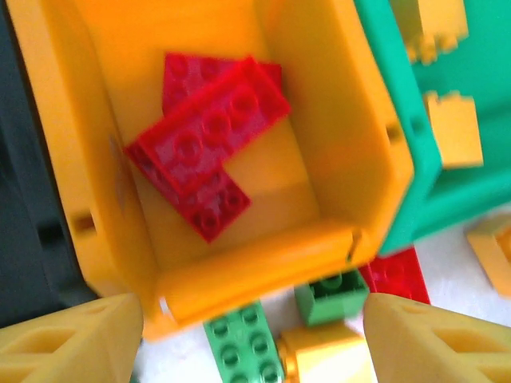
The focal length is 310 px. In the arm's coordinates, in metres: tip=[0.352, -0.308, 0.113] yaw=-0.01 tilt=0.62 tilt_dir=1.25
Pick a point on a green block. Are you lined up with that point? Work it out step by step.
Green block: at (243, 349)
Where the gripper would land if lowered vertically: (231, 287)
Error right in the picture ≈ 0.010 m
Error up in the picture ≈ -0.036 m
Picture right, in the arm's axes = (cos(yaw), sin(yaw)) = (cos(-0.01), sin(-0.01)) = (1.000, -0.010)
Picture up, in the arm's axes = (-sin(yaw), cos(yaw)) = (0.010, 1.000)
Move = error right · picture right + error up · picture up = 0.010 · (1.000, -0.010) + (-0.036) · (0.010, 1.000) = (0.010, -0.036) m
Goal = tip + move = (0.352, -0.308) + (0.010, -0.036) = (0.362, -0.344) m
Distance to move = √(0.010² + (-0.036)²) = 0.037 m
Lined up (within 0.02 m)? 0.037 ≥ 0.02, so no
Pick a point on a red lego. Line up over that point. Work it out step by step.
Red lego: at (396, 274)
Where the gripper would land if lowered vertically: (231, 287)
Error right in the picture ≈ 0.098 m
Error up in the picture ≈ -0.001 m
Picture right, in the arm's axes = (cos(yaw), sin(yaw)) = (cos(-0.01), sin(-0.01)) = (1.000, -0.010)
Picture up, in the arm's axes = (-sin(yaw), cos(yaw)) = (0.010, 1.000)
Move = error right · picture right + error up · picture up = 0.098 · (1.000, -0.010) + (-0.001) · (0.010, 1.000) = (0.098, -0.002) m
Goal = tip + move = (0.352, -0.308) + (0.098, -0.002) = (0.450, -0.310) m
Distance to move = √(0.098² + (-0.002)²) = 0.098 m
Lined up before moving (within 0.02 m)? 0.098 ≥ 0.02, so no
